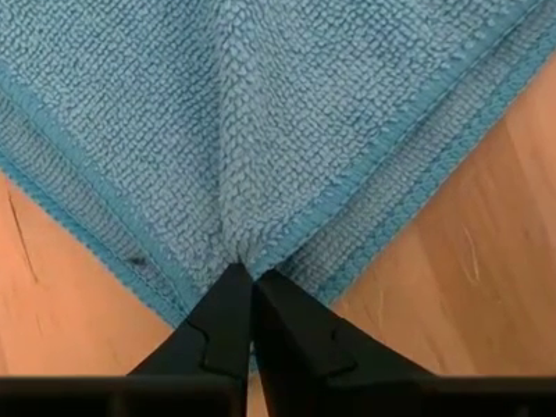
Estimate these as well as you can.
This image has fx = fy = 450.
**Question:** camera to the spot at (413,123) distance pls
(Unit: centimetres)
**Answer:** 10.9 centimetres.

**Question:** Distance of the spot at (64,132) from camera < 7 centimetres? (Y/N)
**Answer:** N.

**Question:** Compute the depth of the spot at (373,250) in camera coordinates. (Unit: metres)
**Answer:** 0.109 metres.

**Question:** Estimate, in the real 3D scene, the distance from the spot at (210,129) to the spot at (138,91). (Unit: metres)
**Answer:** 0.021 metres.

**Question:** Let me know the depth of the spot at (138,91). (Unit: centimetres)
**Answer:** 11.1 centimetres.

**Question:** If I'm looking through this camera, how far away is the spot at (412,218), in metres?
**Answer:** 0.111 metres.

